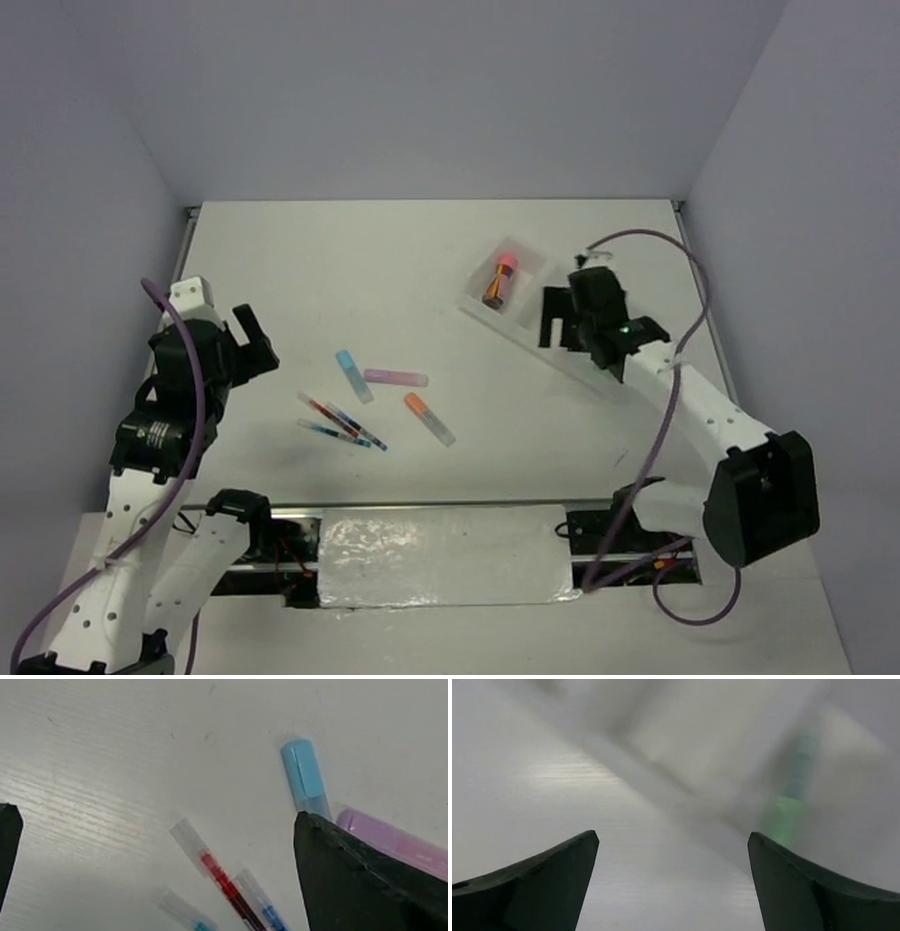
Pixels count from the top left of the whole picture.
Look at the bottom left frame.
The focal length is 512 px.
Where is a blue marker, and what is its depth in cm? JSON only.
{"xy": [304, 778], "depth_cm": 38.3}
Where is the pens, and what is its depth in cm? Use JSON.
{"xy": [246, 916], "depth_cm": 36.4}
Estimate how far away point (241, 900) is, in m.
0.37
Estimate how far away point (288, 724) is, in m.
0.40
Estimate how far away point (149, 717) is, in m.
0.38
